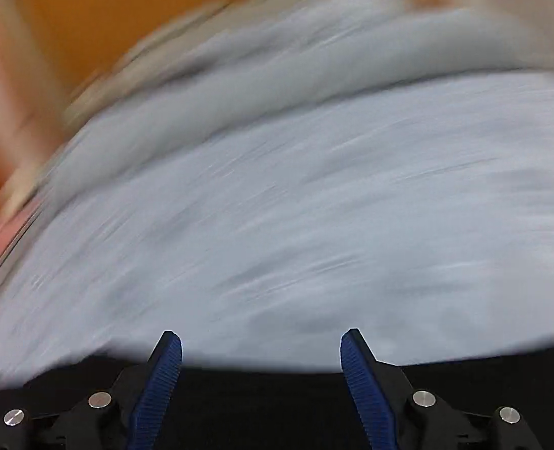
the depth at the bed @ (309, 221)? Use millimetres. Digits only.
418
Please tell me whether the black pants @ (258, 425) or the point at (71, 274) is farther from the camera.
point at (71, 274)
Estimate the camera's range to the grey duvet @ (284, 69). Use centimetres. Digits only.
76.5
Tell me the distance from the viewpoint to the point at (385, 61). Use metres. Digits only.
0.662
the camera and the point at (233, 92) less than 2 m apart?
yep
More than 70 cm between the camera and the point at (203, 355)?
nope
